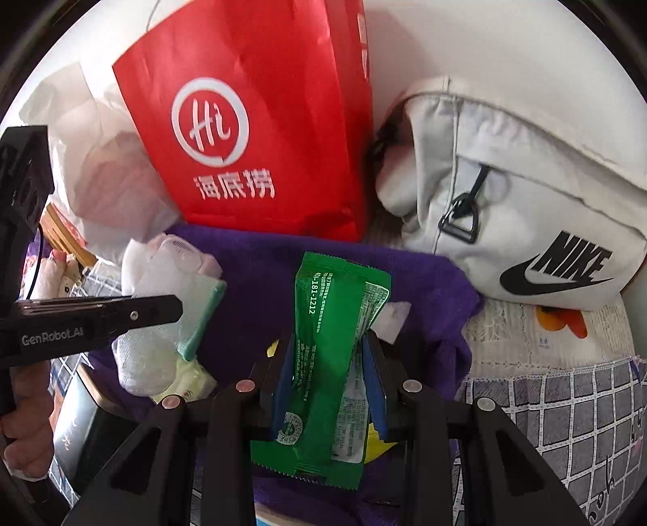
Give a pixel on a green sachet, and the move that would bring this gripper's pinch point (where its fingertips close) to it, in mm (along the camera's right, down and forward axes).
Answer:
(332, 356), offset (1, 1, -18)

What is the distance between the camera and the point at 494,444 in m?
0.046

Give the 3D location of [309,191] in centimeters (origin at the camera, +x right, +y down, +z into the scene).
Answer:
(-1.6, -6.9, 19.6)

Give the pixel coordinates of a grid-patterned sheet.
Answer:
(566, 412)

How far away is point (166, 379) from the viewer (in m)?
0.136

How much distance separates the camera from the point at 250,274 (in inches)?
9.72

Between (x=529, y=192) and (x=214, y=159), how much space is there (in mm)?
257

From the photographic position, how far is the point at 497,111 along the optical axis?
0.111m

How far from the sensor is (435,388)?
0.140m

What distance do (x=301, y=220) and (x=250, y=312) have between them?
0.096 metres

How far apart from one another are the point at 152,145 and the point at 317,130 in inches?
7.34

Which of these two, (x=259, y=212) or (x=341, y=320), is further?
(x=259, y=212)

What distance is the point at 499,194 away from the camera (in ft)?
0.466

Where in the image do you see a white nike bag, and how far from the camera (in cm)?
[525, 226], 14.0 cm

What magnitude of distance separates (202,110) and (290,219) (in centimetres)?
12.9

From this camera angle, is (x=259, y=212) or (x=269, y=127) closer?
(x=269, y=127)

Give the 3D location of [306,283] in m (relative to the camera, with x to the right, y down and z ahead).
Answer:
(-0.012, 0.004, 0.137)

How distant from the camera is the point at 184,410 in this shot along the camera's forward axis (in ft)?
0.206

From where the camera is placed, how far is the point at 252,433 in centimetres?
6.6

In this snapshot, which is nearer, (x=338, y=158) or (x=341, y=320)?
(x=341, y=320)
